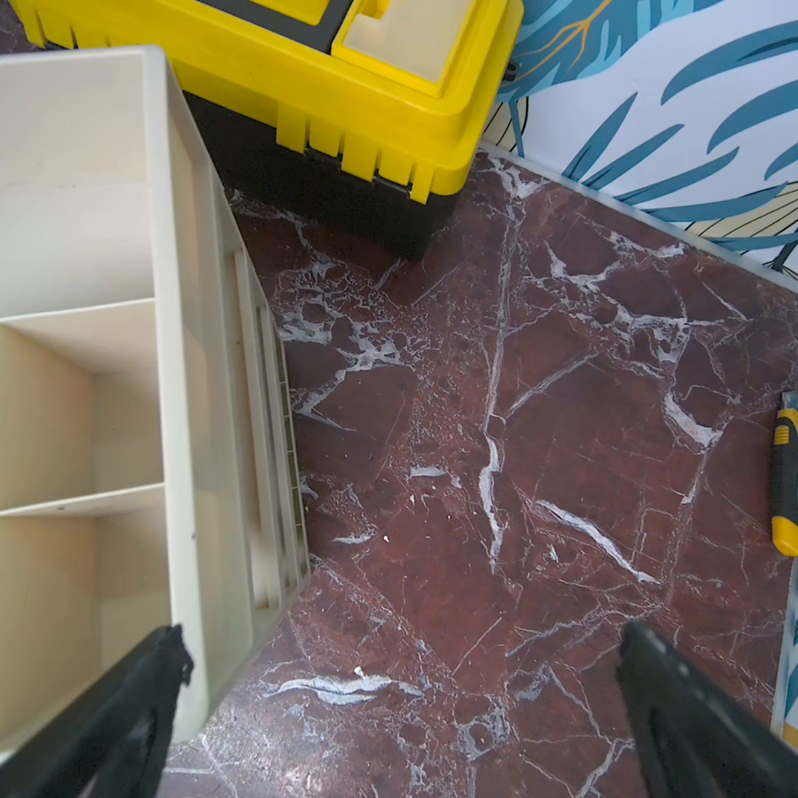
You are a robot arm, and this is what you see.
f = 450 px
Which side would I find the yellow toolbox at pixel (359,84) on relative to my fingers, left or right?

left

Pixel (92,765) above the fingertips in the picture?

No.

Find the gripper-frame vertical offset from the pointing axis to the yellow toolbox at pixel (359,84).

Move the gripper 12.6 centimeters up.

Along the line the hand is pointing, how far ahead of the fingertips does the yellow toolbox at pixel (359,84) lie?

Around 28.7 centimeters forward.

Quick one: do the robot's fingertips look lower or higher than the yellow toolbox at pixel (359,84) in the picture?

In the picture, the robot's fingertips appear lower than the yellow toolbox at pixel (359,84).

